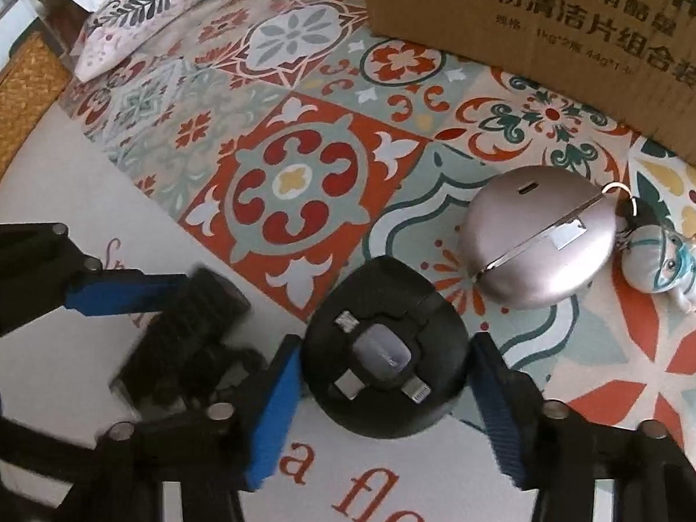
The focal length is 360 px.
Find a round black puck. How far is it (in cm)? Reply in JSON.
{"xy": [387, 361], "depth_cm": 9.9}
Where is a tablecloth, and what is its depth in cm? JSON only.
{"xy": [92, 153], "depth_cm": 20.6}
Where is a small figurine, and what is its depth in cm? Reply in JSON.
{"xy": [664, 266], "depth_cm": 10.1}
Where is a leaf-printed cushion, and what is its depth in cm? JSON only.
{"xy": [150, 8], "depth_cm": 23.8}
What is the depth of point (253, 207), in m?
0.159
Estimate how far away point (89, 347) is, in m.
0.142
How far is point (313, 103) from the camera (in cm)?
18.2
